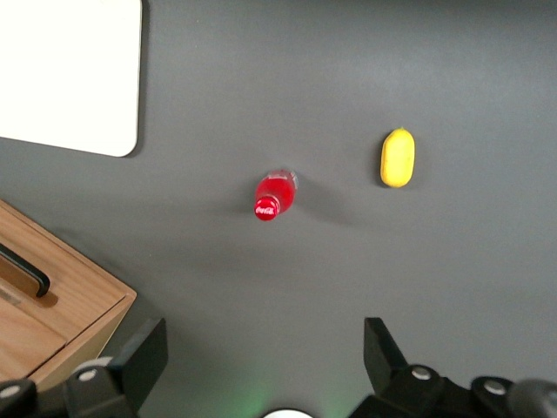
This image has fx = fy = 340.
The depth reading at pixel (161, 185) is fifty-seven centimetres.
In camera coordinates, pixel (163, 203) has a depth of fifty-eight centimetres.
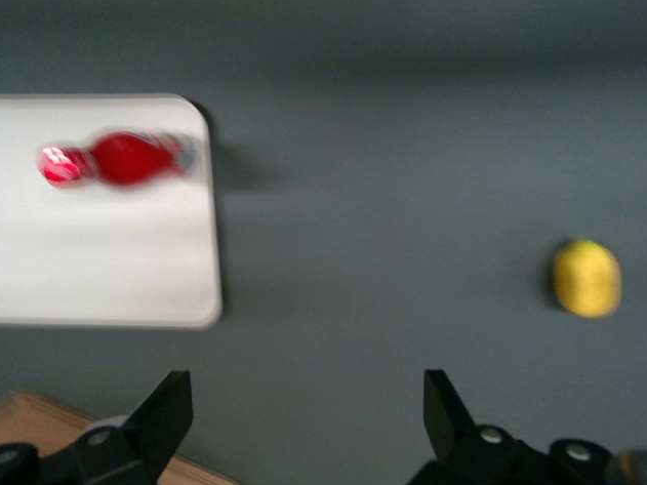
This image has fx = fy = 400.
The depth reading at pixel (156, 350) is fifty centimetres.
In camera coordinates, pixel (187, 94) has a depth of forty-two centimetres.
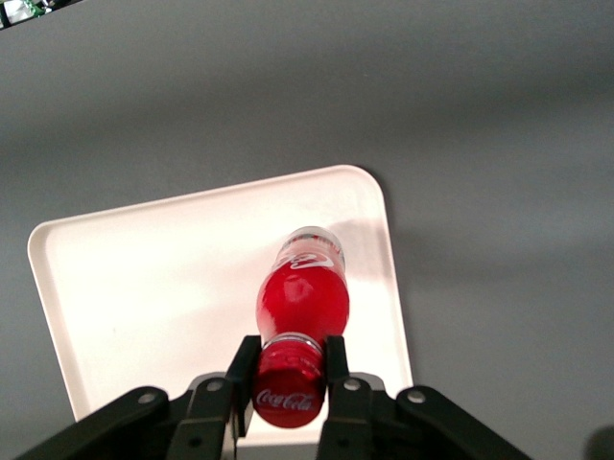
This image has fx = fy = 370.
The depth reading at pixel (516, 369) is thirty-four centimetres.
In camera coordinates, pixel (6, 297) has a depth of forty-one centimetres.
